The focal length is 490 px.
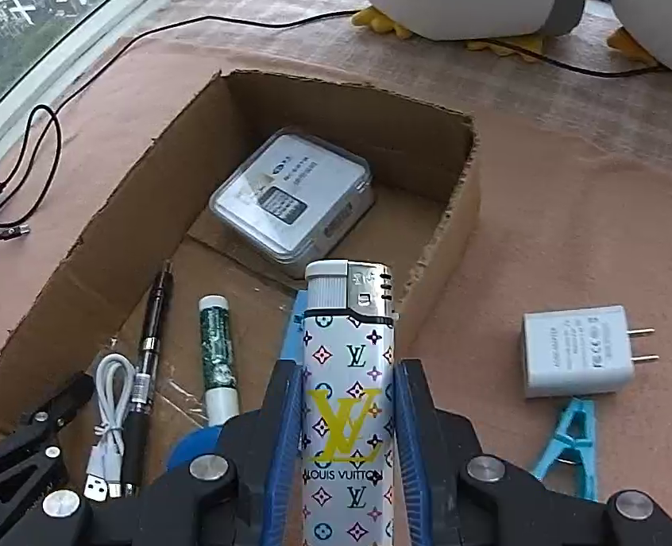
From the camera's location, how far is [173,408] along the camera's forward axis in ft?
0.798

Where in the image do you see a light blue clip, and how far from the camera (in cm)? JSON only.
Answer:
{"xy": [571, 444], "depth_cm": 17.8}

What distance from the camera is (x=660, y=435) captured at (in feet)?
0.581

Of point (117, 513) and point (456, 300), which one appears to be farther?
point (456, 300)

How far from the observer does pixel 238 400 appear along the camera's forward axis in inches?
9.09

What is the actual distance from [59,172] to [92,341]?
0.208 metres

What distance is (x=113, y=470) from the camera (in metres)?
0.215

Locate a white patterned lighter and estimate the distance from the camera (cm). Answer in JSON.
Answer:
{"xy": [349, 412], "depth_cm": 11.1}

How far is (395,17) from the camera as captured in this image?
333 millimetres

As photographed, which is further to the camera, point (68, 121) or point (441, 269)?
point (68, 121)

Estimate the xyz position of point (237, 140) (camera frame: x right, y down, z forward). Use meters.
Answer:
(-0.064, -0.085, 0.305)

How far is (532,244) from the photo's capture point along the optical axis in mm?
240

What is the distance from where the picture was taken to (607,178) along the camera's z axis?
0.246 m

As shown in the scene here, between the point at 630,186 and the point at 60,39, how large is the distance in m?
0.614

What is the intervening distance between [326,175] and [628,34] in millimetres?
249

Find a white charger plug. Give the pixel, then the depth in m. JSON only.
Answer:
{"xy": [579, 349], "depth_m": 0.187}

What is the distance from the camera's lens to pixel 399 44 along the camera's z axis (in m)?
0.350

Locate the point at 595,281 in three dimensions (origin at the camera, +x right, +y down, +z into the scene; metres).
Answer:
(0.129, 0.006, 0.221)

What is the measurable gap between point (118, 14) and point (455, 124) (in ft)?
1.643

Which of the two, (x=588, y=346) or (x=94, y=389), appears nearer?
(x=588, y=346)
